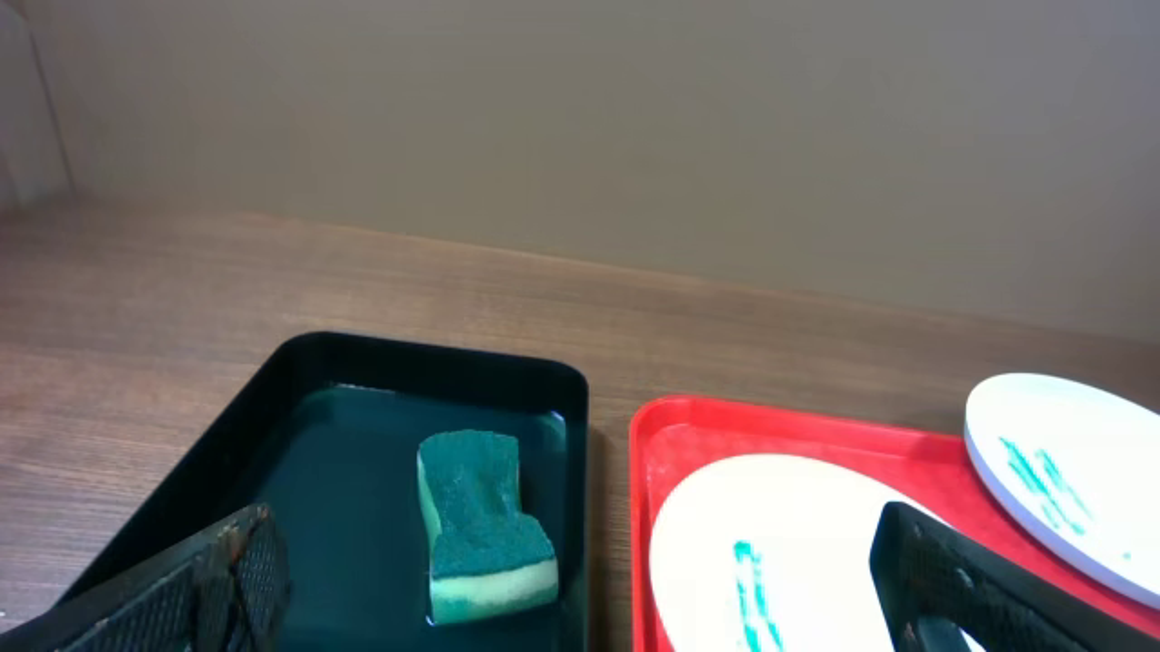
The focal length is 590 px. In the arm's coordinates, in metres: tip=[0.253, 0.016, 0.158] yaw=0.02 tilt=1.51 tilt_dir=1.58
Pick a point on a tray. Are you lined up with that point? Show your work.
Tray: at (662, 473)
Where the gripper would land if it went straight down: below the image
Gap right in the image ≈ 0.072 m
Gap up in the image ≈ 0.196 m
Image right, in the arm's axes = (cos(yaw), sin(yaw)) = (cos(0.02), sin(0.02)) = (1.000, 0.020)
Image up, in the arm's axes = (-sin(yaw), cos(yaw)) = (-0.020, 1.000)
Move = gap right · image right + gap up · image up = 0.072 · (1.000, 0.020) + 0.196 · (-0.020, 1.000) = (0.068, 0.197) m
Target = tip + move = (0.253, 0.016) + (0.068, 0.197) = (0.321, 0.213) m
Length of the move = √(0.068² + 0.197²) = 0.208 m
Lined up (within 0.02 m)? 0.208 ≥ 0.02, so no
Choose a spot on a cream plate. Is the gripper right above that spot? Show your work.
Cream plate: at (780, 542)
Where the gripper would land if it went straight down: below the image
Gap right in the image ≈ 0.132 m
Gap up in the image ≈ 0.151 m
Image right, in the arm's axes = (cos(yaw), sin(yaw)) = (cos(0.02), sin(0.02)) = (1.000, 0.020)
Image up, in the arm's axes = (-sin(yaw), cos(yaw)) = (-0.020, 1.000)
Move = gap right · image right + gap up · image up = 0.132 · (1.000, 0.020) + 0.151 · (-0.020, 1.000) = (0.129, 0.154) m
Target = tip + move = (0.253, 0.016) + (0.129, 0.154) = (0.382, 0.170) m
Length of the move = √(0.129² + 0.154²) = 0.201 m
Lined up (within 0.02 m)? 0.201 ≥ 0.02, so no
